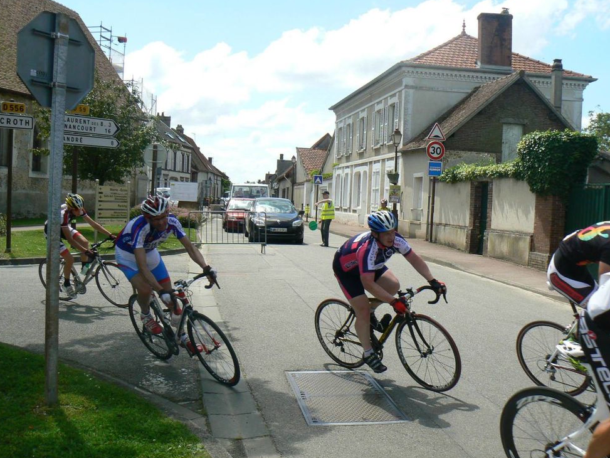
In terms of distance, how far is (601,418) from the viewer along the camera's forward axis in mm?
3081

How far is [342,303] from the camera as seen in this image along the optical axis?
6438 mm

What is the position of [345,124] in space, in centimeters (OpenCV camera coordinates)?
(276, -719, 4295)

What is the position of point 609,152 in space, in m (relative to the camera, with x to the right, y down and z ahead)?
(13.98, -3.50, 28.70)

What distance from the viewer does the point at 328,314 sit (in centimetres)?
660

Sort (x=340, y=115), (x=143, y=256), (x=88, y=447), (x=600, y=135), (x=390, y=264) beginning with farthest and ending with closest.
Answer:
(x=600, y=135) → (x=340, y=115) → (x=390, y=264) → (x=143, y=256) → (x=88, y=447)

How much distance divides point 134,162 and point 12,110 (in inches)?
376

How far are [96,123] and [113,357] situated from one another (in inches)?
110

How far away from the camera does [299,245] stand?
21.2m

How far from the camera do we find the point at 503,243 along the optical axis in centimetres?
1778

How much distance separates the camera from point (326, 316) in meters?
6.63

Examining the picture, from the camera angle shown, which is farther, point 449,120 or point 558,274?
point 449,120

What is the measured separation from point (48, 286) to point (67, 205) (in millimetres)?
4958

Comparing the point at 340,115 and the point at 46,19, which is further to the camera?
the point at 340,115

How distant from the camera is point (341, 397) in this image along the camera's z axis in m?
5.38

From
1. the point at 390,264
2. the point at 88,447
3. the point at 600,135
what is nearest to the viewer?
the point at 88,447

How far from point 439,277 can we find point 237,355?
325 inches

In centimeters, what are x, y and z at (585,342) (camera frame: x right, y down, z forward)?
(141, 57, 313)

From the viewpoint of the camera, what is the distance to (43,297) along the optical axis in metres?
9.90

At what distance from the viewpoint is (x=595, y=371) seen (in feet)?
10.1

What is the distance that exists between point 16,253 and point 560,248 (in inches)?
515

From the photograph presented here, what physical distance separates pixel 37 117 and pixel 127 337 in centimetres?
2499

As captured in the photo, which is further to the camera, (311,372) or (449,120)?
(449,120)
